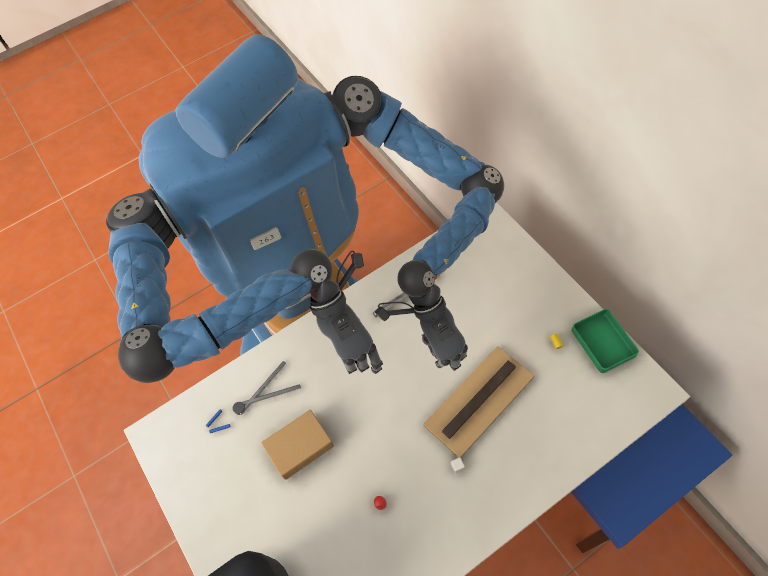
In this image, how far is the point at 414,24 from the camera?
73.85 inches

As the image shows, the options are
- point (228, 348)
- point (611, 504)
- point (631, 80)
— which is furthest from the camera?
point (228, 348)

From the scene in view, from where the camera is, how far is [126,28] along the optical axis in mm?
3330

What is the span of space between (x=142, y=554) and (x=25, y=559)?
0.396 meters

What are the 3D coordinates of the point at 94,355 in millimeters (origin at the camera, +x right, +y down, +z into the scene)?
(-1112, 259, 2429)

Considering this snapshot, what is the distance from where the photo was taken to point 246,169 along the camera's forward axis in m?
1.204

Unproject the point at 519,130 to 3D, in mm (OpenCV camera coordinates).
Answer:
(365, -425, 1705)

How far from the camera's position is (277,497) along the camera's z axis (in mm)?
1381

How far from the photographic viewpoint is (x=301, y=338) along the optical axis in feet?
5.114

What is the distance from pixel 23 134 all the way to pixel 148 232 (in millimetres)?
2349

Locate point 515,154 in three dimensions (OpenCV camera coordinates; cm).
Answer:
(37.3, -37.8, 179.2)

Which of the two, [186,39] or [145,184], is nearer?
[145,184]

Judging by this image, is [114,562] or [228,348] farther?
[228,348]

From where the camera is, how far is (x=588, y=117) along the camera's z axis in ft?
4.695

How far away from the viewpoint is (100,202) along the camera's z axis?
2.785 meters

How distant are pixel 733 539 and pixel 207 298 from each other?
1988 millimetres

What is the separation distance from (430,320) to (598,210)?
0.631 meters

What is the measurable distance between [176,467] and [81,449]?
3.415ft

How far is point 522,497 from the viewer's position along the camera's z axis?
134.3 cm

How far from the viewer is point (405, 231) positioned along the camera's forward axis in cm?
259.3

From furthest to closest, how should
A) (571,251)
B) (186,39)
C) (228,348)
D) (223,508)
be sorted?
(186,39) > (228,348) > (571,251) > (223,508)

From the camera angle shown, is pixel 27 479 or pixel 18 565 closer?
pixel 18 565

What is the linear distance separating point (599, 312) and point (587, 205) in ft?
0.976
